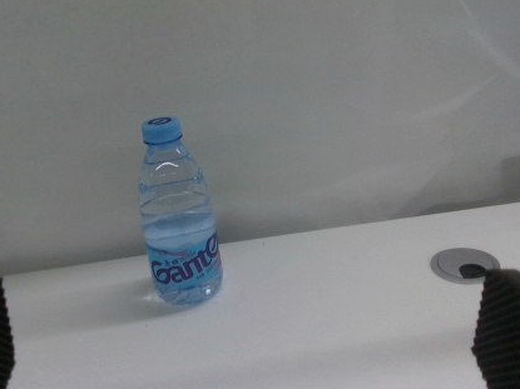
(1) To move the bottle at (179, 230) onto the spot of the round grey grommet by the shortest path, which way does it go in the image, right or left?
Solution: right
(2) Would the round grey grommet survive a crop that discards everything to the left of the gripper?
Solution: yes
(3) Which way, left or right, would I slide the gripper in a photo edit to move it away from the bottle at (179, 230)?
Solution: right
